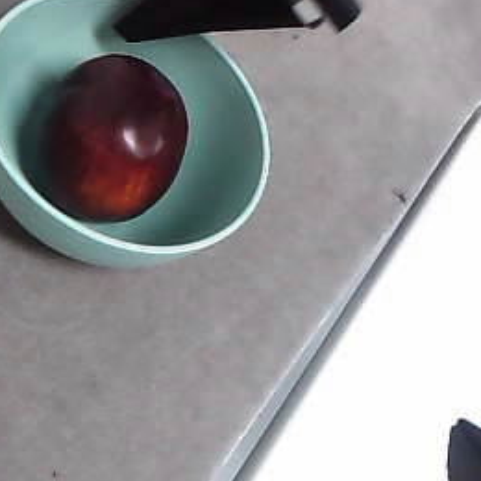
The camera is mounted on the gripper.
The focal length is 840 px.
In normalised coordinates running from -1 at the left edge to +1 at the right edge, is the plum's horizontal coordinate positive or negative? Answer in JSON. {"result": "negative"}
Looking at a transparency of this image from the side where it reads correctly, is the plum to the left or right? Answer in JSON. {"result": "left"}
